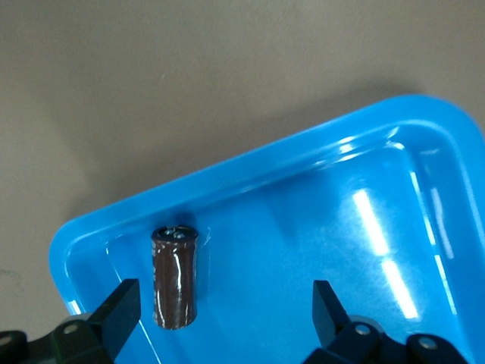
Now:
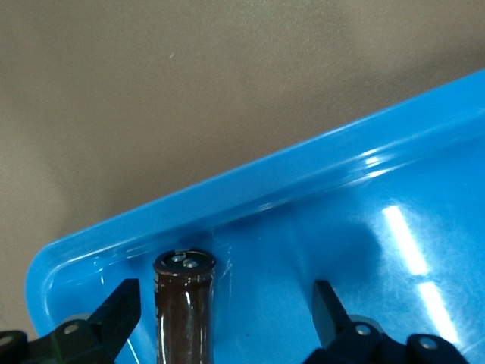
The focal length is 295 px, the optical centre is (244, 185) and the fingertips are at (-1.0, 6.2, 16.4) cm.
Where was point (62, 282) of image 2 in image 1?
[76, 252]
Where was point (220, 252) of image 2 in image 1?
[202, 228]
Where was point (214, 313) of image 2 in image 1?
[196, 274]
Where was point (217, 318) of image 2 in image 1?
[199, 277]
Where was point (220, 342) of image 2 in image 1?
[201, 296]
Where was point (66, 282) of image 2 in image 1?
[79, 252]
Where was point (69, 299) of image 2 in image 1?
[82, 265]
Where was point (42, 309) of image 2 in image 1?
[63, 272]
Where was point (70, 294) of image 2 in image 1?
[84, 261]
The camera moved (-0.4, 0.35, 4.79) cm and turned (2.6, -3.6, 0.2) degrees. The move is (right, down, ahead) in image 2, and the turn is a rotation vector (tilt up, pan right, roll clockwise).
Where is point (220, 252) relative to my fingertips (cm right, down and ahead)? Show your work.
In image 1: (202, 228)
Lens distortion: small, but the point shifts too little to triangulate reliably
Depth ≈ 15.1 cm
Right of the camera = (x - centre x) * depth / focal length = (220 - 244) * 15.1 / 295 = -1.2 cm
Down from the camera = (y - centre y) * depth / focal length = (252 - 185) * 15.1 / 295 = 3.4 cm
From the fingertips = (right, down, depth) - fingertips = (-1.2, 3.4, 15.1) - (-1.0, 6.2, 16.4) = (-0.2, -2.8, -1.3) cm
If I closed now, would that point be between the fingertips? no
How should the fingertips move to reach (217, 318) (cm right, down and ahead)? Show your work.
In image 1: (199, 277)
Lens distortion: small
With the camera's turn undone = (199, 277) rotated by (-2.6, 3.6, -0.2) degrees = (218, 291)
Parallax in y = 291 - 318 = -27 px
Pixels from centre = 291 - 185 = 106 px
Depth = (focal length * move down - pixels from centre * move ahead) / parallax = (295 * 0.35 - 106 * 4.79) / (-27) = (103.25 - 507.74) / (-27) = -404.49 / (-27) = 15.0 cm
Right of the camera = (x - centre x) * depth / focal length = (217 - 244) * 15.0 / 295 = -1.4 cm
Down from the camera = (y - centre y) * depth / focal length = (318 - 185) * 15.0 / 295 = 6.8 cm
From the fingertips = (right, down, depth) - fingertips = (-1.4, 6.8, 15.0) - (-1.0, 6.2, 16.4) = (-0.4, 0.6, -1.4) cm
If I closed now, would that point be between the fingertips? yes
